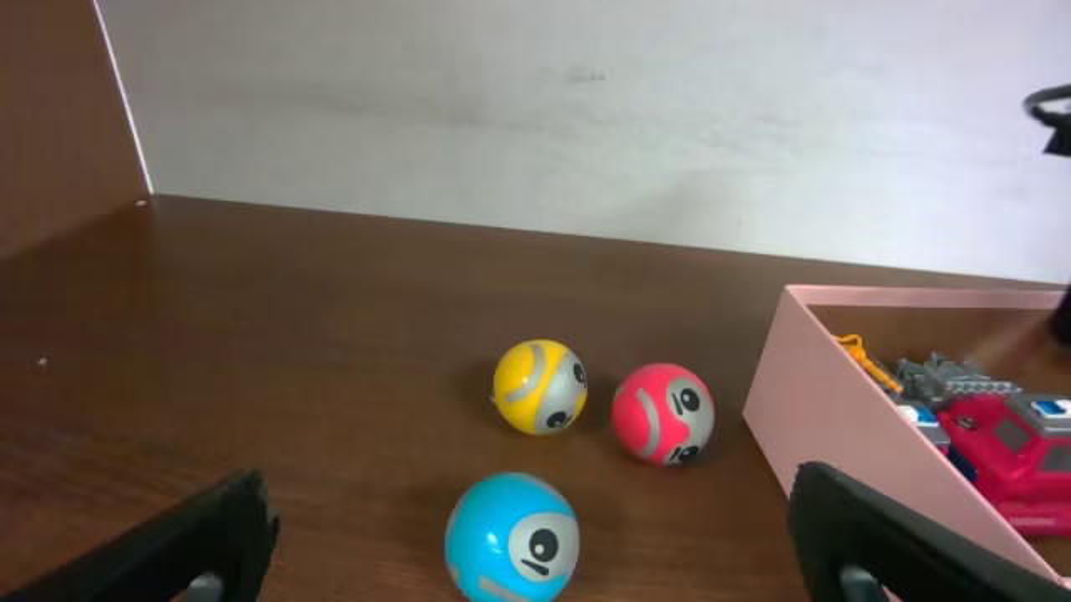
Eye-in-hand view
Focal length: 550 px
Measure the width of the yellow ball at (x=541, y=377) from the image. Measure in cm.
about 5.6 cm
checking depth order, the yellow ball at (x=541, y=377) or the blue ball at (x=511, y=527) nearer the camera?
the blue ball
